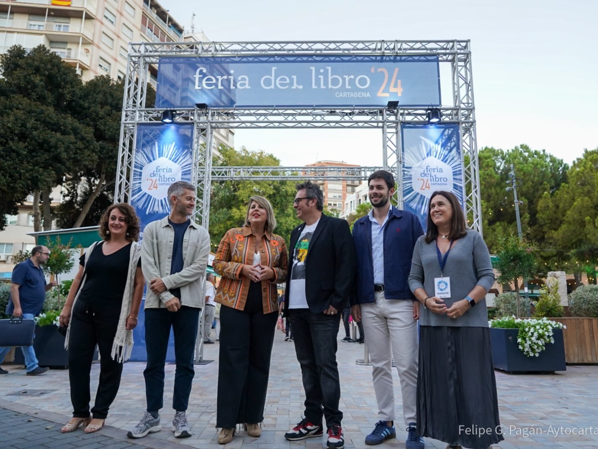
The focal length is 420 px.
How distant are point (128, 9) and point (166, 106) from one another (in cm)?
3549

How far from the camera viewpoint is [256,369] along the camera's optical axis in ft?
11.3

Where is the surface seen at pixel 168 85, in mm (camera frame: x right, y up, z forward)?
(-2720, 2919, 8928)

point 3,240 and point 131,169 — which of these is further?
point 3,240

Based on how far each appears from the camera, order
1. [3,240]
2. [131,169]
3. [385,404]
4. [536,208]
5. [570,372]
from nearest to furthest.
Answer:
[385,404] → [570,372] → [131,169] → [536,208] → [3,240]

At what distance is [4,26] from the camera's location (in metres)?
33.5

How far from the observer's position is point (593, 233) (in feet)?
76.3

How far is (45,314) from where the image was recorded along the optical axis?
7034 mm

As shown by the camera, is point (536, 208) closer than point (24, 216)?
Yes

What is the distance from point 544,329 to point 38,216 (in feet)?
66.6

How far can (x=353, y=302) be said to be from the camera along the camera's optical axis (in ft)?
11.6

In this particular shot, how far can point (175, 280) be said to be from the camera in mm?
3517

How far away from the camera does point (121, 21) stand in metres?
36.9

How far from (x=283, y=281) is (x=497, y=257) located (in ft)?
19.6

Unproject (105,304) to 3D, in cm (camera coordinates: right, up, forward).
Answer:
(-162, -67, 358)

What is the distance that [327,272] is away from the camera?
3.33 metres

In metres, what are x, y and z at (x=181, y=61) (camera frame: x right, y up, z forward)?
(-2.48, 3.46, 9.03)

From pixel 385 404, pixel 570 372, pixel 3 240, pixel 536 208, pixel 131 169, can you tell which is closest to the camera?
pixel 385 404

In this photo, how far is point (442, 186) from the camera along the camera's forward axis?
8.36 m

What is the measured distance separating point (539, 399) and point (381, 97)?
623 cm

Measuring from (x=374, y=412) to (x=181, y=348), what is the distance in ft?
6.76

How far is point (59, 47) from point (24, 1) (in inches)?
184

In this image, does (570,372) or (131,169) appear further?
(131,169)
